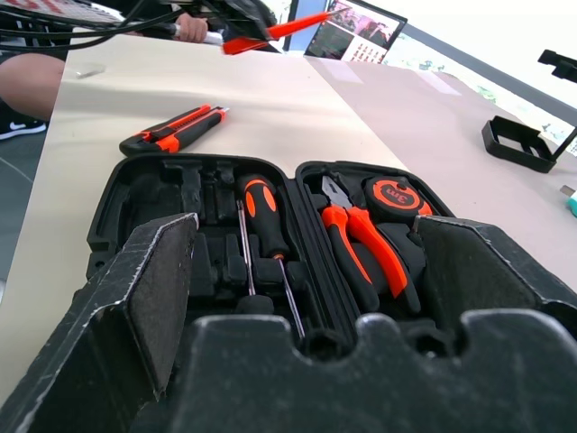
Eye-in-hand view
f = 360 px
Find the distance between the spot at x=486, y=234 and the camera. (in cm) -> 7.1 cm.
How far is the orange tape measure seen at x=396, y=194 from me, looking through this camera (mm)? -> 331 mm.
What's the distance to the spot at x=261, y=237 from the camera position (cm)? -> 26.1 cm.
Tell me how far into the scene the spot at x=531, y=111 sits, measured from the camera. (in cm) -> 75.5 cm.
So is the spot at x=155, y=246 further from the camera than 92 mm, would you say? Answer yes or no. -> No.
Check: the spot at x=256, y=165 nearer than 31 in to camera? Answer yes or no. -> Yes.
